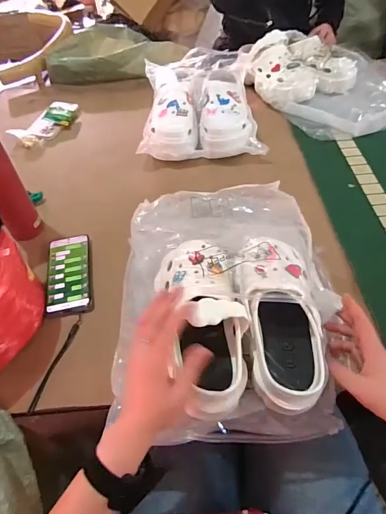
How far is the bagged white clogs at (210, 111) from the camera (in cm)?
90.1
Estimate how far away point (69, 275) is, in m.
0.645
